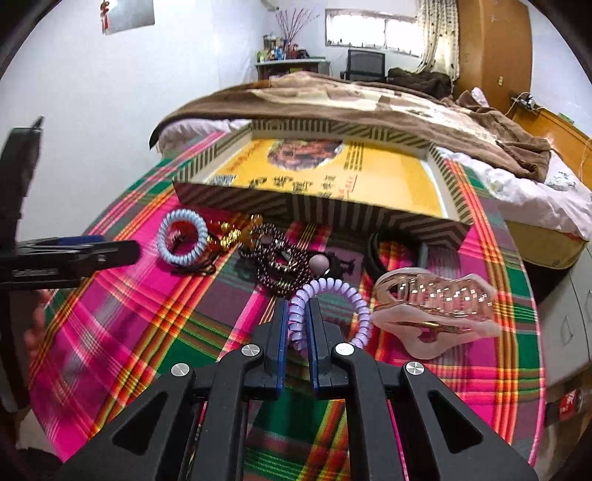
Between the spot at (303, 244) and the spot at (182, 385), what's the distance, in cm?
About 16.1 cm.
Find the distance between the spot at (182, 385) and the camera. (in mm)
About 54 mm.
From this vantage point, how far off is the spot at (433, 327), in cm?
That's 12.1 cm.
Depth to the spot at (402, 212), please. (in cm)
17.5 cm, roughly.
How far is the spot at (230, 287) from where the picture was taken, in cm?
The spot at (230, 287) sits about 17.3 cm away.
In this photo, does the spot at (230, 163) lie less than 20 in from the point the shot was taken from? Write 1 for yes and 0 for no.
1
